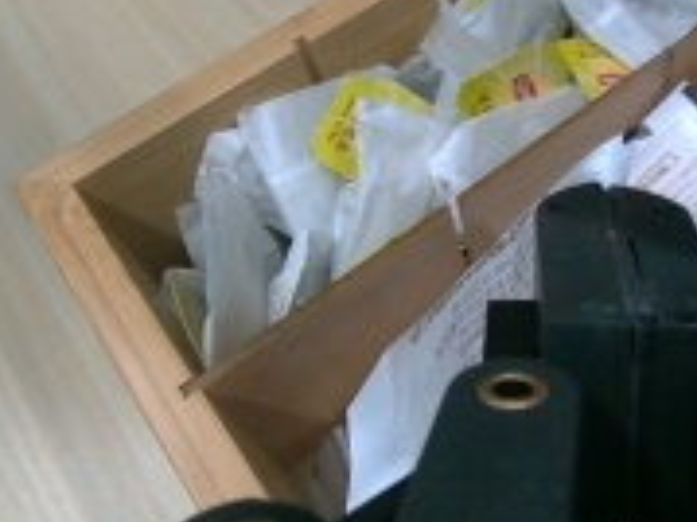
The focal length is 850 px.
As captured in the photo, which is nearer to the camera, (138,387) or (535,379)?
(535,379)

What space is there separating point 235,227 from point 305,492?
7.5cm

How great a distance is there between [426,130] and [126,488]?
13.5 centimetres

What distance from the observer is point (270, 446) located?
0.228 metres

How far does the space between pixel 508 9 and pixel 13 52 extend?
22.7 centimetres

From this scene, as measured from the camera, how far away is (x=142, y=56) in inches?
13.92

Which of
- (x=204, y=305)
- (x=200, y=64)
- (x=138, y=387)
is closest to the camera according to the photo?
(x=138, y=387)

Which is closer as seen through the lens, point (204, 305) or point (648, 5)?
point (204, 305)

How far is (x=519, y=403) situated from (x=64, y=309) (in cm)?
25.3

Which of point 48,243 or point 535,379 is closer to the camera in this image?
point 535,379

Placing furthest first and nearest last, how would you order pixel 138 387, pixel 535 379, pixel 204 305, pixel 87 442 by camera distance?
pixel 87 442 → pixel 204 305 → pixel 138 387 → pixel 535 379

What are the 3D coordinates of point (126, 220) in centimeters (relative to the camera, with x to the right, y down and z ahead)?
(-5.8, -1.2, 24.5)

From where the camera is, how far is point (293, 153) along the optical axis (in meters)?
0.238

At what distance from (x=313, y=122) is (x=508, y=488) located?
0.190 m

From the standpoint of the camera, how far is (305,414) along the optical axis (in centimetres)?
22.9

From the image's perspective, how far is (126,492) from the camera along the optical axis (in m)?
0.266

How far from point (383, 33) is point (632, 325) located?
18.4 centimetres

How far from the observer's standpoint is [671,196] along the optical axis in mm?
207

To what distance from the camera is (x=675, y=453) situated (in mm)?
77

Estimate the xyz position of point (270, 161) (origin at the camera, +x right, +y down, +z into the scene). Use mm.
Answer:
(-20, -27, 236)

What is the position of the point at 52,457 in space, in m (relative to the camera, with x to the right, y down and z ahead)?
(-0.084, 0.057, 0.277)

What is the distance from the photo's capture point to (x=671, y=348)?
0.075m

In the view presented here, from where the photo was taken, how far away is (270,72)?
236 mm
